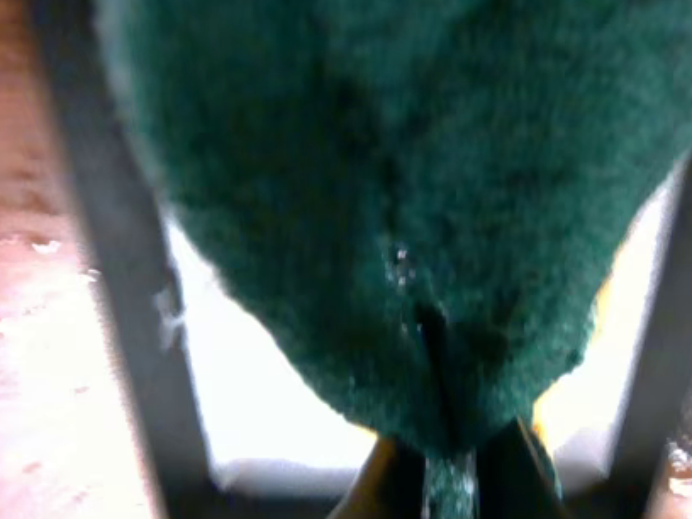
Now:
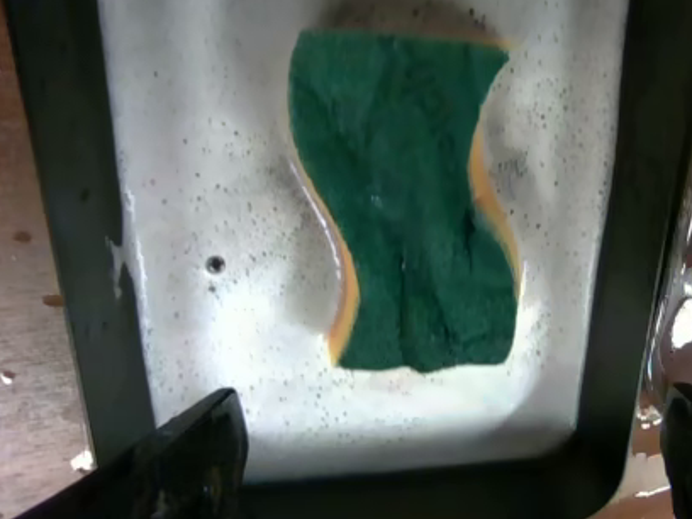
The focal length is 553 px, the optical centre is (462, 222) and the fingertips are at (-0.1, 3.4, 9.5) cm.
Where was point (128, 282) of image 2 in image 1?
[178, 349]
